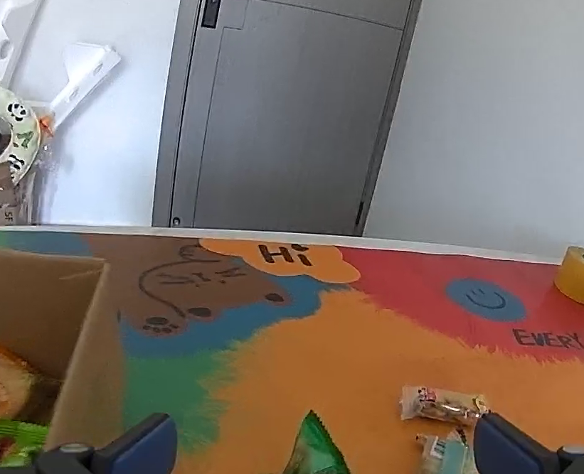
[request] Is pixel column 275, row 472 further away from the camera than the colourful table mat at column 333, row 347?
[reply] no
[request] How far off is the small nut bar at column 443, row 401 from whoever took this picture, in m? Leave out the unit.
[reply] 0.324
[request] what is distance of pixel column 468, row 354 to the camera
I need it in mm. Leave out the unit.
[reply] 415
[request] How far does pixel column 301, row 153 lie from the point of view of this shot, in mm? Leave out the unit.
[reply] 1952
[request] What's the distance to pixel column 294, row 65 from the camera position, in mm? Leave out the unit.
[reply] 1802
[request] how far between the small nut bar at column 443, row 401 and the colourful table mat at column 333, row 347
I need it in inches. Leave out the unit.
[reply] 3.9
